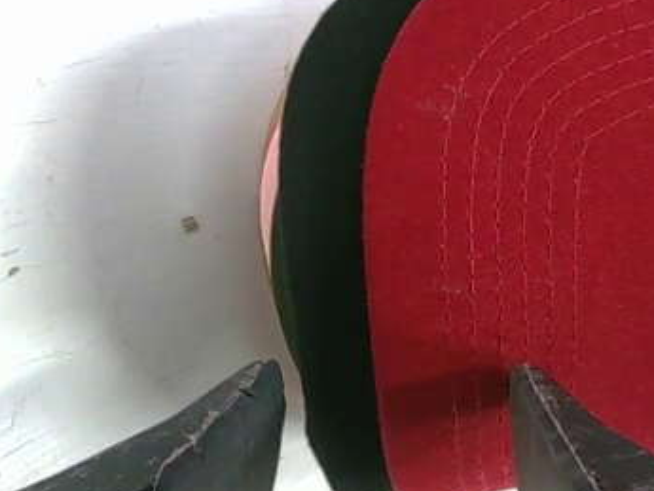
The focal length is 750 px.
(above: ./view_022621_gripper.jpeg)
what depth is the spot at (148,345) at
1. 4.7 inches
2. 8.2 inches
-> 2
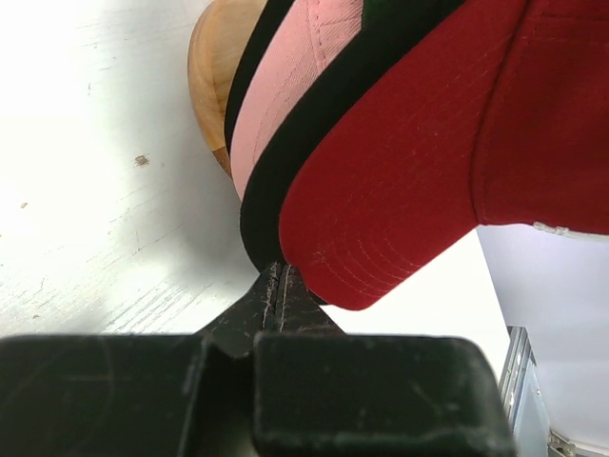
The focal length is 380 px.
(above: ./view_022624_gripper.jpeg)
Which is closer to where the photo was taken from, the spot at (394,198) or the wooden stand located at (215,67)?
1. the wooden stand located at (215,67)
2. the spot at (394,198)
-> 2
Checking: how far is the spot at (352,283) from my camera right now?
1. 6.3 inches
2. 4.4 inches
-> 1
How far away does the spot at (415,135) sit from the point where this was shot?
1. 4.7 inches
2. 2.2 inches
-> 1
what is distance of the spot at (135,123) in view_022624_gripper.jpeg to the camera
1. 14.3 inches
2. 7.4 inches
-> 2
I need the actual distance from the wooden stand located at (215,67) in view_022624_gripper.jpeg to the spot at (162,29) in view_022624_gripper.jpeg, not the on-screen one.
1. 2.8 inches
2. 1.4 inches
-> 2
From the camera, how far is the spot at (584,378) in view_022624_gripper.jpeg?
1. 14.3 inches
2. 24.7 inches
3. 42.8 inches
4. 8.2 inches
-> 2
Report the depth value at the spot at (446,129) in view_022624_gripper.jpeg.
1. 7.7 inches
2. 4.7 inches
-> 2
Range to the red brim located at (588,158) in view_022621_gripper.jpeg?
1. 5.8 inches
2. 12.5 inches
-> 1
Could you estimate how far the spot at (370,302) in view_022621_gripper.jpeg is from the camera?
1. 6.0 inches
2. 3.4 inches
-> 1
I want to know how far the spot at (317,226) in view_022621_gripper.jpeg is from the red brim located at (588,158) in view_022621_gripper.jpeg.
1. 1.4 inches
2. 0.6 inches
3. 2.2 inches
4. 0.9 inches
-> 3
